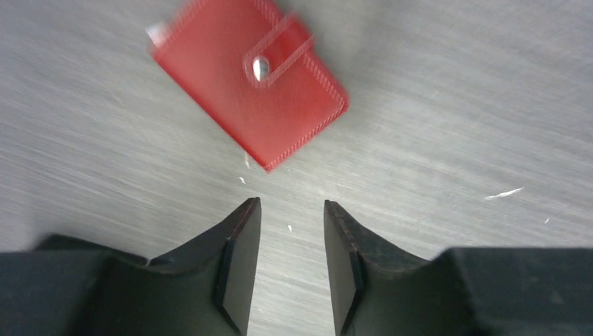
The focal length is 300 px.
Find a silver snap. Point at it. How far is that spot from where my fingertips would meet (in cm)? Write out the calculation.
Where the fingertips would meet: pixel (289, 206), depth ≈ 14.9 cm
Silver snap: pixel (260, 62), depth ≈ 17.8 cm
Forward = object depth − fingertip depth = 17.8 − 14.9 = 2.9 cm
Right of the fingertips ≈ -1.8 cm
Down from the fingertips ≈ -8.1 cm
Total distance = √(forward² + right² + down²) = √(2.9² + (-1.8)² + (-8.1)²) = 8.8 cm
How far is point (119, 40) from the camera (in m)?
0.201
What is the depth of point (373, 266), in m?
0.065
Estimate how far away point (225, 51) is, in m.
0.178
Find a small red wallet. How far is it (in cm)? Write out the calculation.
Pixel: (233, 52)
Edges: (209, 114), (301, 22)
Size in the image = √((301 − 209)² + (114 − 22)²) = 130 px
Real size ≈ 7.9 cm
Distance from the camera = focal length × real size / size in the image = 300 × 7.9 / 130 = 18.2 cm
